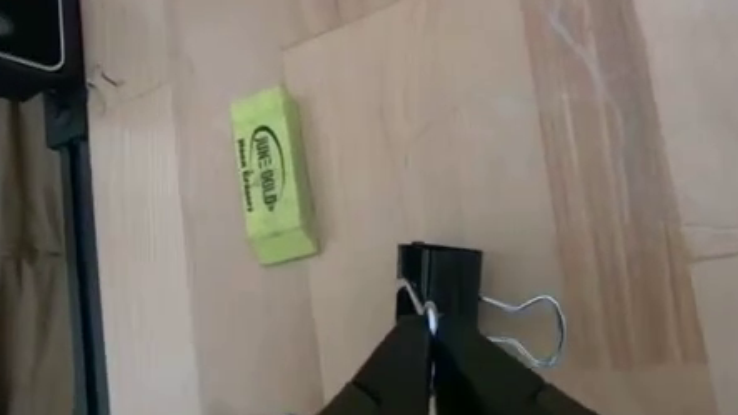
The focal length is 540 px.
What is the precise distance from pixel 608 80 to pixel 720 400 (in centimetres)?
7.1

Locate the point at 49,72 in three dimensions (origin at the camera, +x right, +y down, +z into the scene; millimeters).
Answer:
(-112, -47, 192)

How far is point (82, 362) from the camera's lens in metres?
0.195

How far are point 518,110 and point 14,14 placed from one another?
0.559 feet

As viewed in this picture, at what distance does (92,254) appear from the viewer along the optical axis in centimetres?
19.6

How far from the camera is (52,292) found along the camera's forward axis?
0.467m

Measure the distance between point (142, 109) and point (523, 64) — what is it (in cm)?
13.0

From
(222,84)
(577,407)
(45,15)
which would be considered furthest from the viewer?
(45,15)

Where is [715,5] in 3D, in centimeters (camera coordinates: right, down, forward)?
(7.2, -4.2, 11.3)

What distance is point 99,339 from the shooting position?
7.52 inches

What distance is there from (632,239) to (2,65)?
19.8cm

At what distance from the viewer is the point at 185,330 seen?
17.2 cm

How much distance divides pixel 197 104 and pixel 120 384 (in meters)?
0.100

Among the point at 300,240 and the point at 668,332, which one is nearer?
the point at 668,332

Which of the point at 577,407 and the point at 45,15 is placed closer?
the point at 577,407

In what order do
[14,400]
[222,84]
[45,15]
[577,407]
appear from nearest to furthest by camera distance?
[577,407]
[222,84]
[45,15]
[14,400]

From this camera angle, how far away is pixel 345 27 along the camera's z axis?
0.505ft

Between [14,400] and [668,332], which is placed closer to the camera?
[668,332]

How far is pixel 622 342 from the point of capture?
0.114 metres

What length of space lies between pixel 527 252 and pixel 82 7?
7.45 inches

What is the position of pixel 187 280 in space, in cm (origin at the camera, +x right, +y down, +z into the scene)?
(-5.9, 2.4, 17.3)

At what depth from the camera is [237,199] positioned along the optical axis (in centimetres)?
16.7

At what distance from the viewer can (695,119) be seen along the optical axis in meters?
0.112
